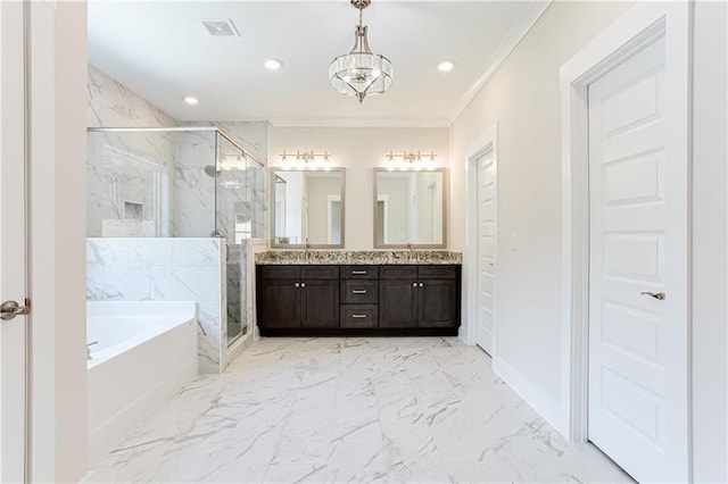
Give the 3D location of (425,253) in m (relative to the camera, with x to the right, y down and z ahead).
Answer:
(0.78, 0.15, 4.41)

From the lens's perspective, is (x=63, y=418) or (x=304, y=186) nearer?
(x=63, y=418)

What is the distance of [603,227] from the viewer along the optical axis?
1.77m

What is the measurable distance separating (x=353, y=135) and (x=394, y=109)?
661mm

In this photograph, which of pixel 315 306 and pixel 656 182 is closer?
pixel 656 182

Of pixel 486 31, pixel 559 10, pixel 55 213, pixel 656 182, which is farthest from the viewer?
pixel 486 31

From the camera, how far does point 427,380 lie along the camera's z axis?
279 cm

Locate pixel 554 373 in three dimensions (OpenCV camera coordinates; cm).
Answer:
(114, 79, 209)

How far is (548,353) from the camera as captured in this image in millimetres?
2158

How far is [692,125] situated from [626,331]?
94 centimetres

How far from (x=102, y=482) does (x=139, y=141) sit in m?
2.89

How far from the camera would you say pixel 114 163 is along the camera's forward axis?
322 cm

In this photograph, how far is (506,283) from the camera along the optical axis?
2771mm

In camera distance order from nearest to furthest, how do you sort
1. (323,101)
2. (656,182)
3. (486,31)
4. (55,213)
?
(55,213) → (656,182) → (486,31) → (323,101)

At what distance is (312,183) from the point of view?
14.6 ft

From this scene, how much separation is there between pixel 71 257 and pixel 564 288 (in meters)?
2.29

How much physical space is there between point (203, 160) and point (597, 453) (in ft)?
12.7

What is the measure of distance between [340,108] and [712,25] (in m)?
3.35

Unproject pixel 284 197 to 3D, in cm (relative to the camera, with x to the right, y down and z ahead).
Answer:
(-100, -57, 444)

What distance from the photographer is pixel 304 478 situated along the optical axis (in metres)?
1.63

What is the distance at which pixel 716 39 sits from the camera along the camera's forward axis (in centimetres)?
112

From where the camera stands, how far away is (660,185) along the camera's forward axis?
1.44 m

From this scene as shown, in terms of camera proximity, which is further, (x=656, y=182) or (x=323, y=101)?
(x=323, y=101)
